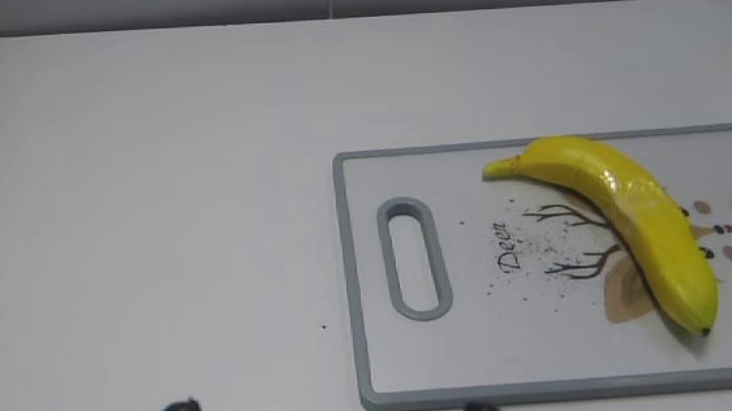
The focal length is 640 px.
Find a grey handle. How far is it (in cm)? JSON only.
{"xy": [400, 206], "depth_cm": 46.4}
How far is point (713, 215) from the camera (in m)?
0.448
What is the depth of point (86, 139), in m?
0.533
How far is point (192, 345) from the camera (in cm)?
39.9
